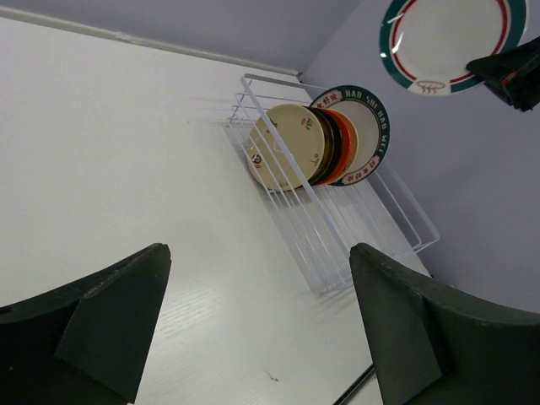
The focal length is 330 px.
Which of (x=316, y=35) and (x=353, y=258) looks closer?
(x=353, y=258)

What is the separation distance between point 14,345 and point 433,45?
1.959ft

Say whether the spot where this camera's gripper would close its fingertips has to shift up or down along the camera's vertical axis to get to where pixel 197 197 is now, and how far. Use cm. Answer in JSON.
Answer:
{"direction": "up", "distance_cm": 3.2}

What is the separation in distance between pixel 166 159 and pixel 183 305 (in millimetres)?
230

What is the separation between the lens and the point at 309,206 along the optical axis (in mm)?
659

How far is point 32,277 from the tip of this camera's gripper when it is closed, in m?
0.299

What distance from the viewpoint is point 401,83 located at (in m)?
0.514

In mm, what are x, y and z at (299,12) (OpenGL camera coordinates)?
(67, 476, -799)

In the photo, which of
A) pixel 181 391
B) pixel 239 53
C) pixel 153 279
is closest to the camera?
pixel 153 279

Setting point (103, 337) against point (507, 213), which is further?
point (507, 213)

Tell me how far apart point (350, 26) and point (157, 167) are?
702mm

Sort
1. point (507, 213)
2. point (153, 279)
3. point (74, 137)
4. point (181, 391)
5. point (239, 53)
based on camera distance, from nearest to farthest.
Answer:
point (153, 279)
point (181, 391)
point (74, 137)
point (507, 213)
point (239, 53)

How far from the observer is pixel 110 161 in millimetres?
448

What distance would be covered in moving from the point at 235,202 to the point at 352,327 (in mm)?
283

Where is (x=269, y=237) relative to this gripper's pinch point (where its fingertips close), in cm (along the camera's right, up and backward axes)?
(0.1, -3.4, -39.9)

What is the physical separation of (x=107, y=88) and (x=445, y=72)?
0.523 m

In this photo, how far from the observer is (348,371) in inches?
19.31

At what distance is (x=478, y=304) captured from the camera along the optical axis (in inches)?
2.94

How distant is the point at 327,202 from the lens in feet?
2.305

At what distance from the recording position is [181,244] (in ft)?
1.463

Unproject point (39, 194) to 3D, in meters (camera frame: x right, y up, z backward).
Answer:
(-0.267, 0.015, -0.374)

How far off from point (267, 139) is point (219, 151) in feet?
0.291

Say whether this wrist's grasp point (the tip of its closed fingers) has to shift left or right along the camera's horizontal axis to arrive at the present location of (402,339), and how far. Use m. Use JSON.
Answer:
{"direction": "right", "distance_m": 0.041}

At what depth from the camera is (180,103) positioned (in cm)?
60.1

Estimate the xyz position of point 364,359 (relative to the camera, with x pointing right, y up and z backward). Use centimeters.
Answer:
(14.5, -24.0, -51.9)

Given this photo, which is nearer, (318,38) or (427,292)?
(427,292)

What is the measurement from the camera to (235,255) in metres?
0.488
